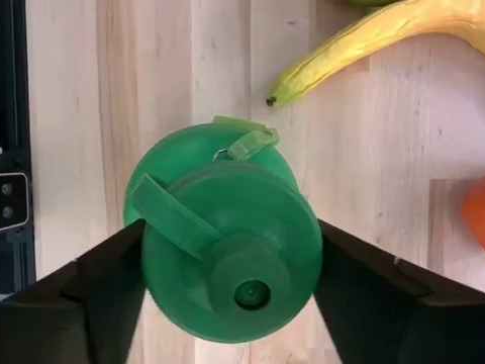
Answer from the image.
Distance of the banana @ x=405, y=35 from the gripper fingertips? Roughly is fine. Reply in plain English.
Distance from the claw tips to the banana @ x=405, y=35 is estimated at 20 cm.

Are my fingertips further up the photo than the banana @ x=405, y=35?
No.

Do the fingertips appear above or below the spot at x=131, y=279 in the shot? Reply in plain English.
The fingertips appear above the spot at x=131, y=279 in the shot.

